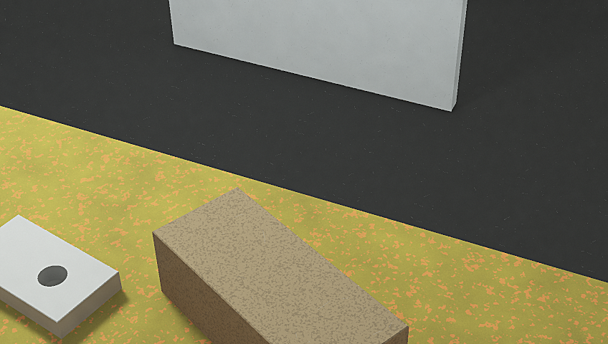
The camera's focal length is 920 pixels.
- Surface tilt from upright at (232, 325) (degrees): 0
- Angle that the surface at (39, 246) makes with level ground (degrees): 0
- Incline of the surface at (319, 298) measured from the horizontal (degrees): 0
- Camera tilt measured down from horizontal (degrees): 39
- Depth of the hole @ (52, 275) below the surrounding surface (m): 0.015
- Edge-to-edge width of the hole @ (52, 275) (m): 0.022
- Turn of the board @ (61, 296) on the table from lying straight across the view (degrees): 36
